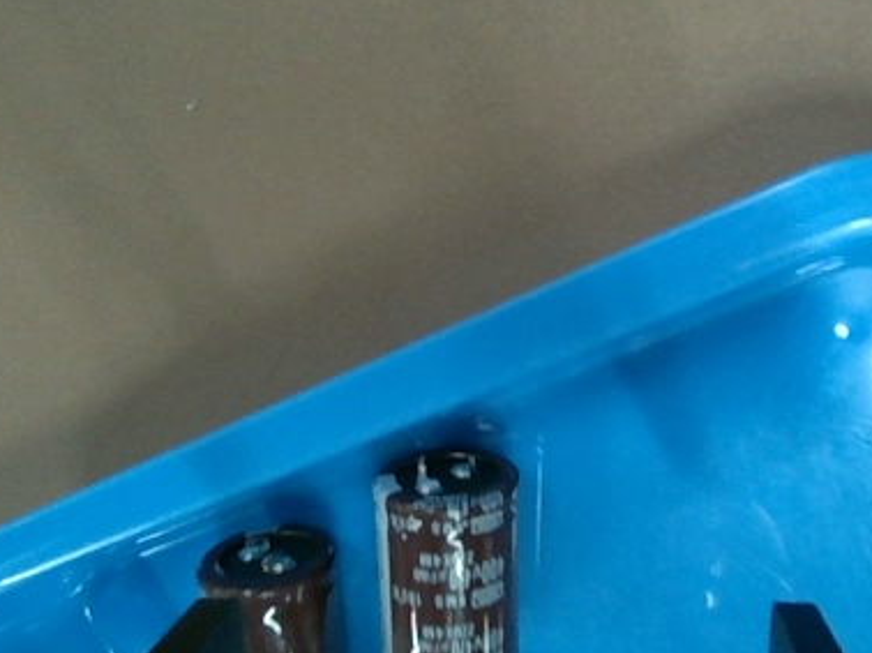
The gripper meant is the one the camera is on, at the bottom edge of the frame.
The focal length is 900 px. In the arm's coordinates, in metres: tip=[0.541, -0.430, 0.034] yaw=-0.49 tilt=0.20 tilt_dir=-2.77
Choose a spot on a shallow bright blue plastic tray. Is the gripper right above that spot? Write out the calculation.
Shallow bright blue plastic tray: pixel (850, 395)
Spot straight below the gripper: (529, 579)
Offset right in the image: about 0.065 m
Offset up in the image: about 0.039 m
Image right, in the arm's axes = (cos(yaw), sin(yaw)) = (cos(-0.49), sin(-0.49)) = (0.882, -0.471)
Image up, in the arm's axes = (-sin(yaw), cos(yaw)) = (0.471, 0.882)
Move = offset right * image right + offset up * image up = 0.065 * (0.882, -0.471) + 0.039 * (0.471, 0.882) = (0.076, 0.004) m
Goal = tip + move = (0.541, -0.430) + (0.076, 0.004) = (0.617, -0.426) m
Length of the move = sqrt(0.076^2 + 0.004^2) = 0.076 m
Lined up (within 0.02 m)? 0.076 >= 0.02, so no
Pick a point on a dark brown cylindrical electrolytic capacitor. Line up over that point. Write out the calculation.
Dark brown cylindrical electrolytic capacitor: pixel (446, 504)
Spot straight below the gripper: (529, 579)
Offset right in the image: about -0.014 m
Offset up in the image: about 0.023 m
Image right, in the arm's axes = (cos(yaw), sin(yaw)) = (cos(-0.49), sin(-0.49)) = (0.882, -0.471)
Image up, in the arm's axes = (-sin(yaw), cos(yaw)) = (0.471, 0.882)
Move = offset right * image right + offset up * image up = -0.014 * (0.882, -0.471) + 0.023 * (0.471, 0.882) = (-0.002, 0.027) m
Goal = tip + move = (0.541, -0.430) + (-0.002, 0.027) = (0.539, -0.403) m
Length of the move = sqrt((-0.002)^2 + 0.027^2) = 0.027 m
Lined up to begin with (within 0.02 m)? 0.027 >= 0.02, so no
